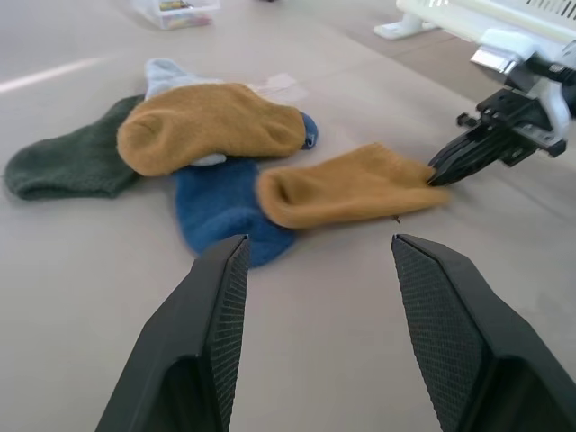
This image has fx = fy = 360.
closer to viewer the surface at (281, 94) vs the surface at (205, 191): The surface at (205, 191).
camera range to the surface at (327, 119): 381 mm.
greater camera distance (the surface at (148, 145), the surface at (139, 354)): The surface at (148, 145).
the surface at (112, 157) range from camera: 279 mm.
spatial distance the surface at (148, 145) to the surface at (205, 191): 50 mm.
the surface at (43, 141) depth estimate: 286 mm.
the surface at (139, 354) ↔ the surface at (43, 141) distance: 297 mm.
